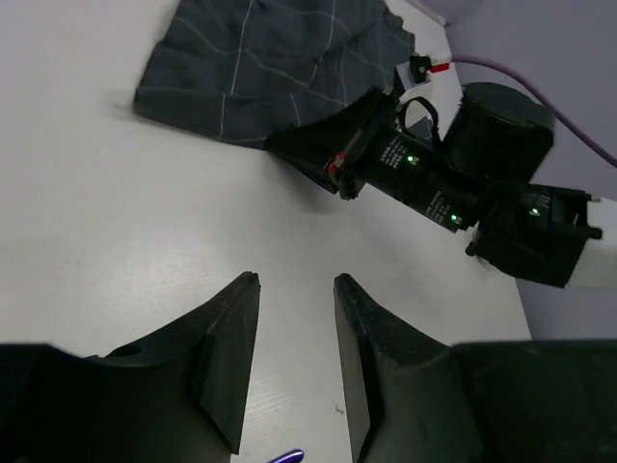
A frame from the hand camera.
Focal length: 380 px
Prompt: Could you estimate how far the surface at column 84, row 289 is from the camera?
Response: 25.3 cm

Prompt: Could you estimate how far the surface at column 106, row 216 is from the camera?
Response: 27.3 cm

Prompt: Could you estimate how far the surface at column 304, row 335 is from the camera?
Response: 36.4 cm

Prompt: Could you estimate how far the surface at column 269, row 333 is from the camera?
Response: 34.0 cm

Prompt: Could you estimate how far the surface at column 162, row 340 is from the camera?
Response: 8.0 cm

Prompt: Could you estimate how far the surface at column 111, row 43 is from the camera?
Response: 30.7 cm

